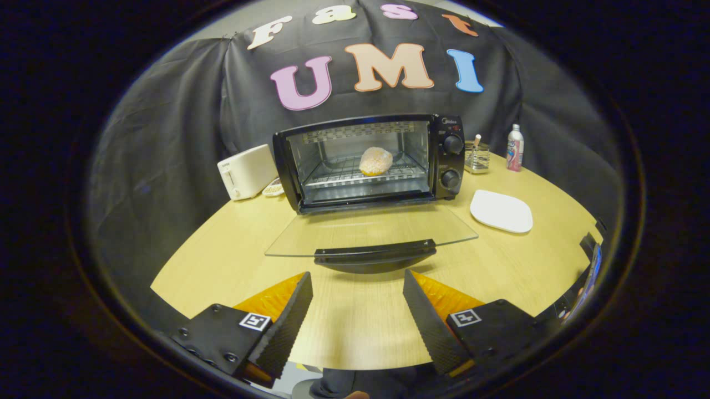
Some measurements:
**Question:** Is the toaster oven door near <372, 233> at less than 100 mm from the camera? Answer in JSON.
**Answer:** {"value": false}

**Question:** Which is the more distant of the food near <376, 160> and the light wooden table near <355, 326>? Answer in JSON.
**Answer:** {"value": "food"}

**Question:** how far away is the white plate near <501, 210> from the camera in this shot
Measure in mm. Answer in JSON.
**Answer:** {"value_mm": 283}

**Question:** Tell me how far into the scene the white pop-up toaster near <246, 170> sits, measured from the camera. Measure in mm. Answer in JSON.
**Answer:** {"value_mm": 479}

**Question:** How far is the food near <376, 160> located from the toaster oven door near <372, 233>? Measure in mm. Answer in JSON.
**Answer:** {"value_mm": 146}

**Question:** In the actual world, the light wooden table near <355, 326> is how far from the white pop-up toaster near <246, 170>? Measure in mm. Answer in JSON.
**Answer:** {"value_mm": 550}

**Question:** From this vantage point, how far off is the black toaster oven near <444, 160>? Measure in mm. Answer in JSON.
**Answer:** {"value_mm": 291}

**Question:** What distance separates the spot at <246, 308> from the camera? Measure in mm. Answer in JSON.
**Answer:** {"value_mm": 74}

